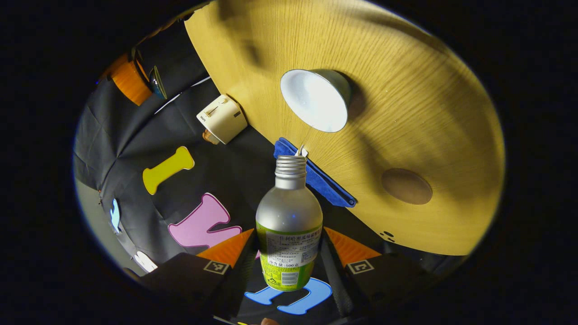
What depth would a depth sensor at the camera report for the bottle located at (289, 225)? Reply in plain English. The bottle located at (289, 225) has a depth from the camera of 9.7 centimeters.
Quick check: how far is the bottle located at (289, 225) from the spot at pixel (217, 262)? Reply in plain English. The distance from the bottle located at (289, 225) to the spot at pixel (217, 262) is 6.1 centimeters.
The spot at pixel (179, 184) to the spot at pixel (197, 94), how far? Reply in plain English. The spot at pixel (197, 94) lies at a distance from the spot at pixel (179, 184) of about 43.1 centimeters.
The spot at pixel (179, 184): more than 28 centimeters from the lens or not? yep
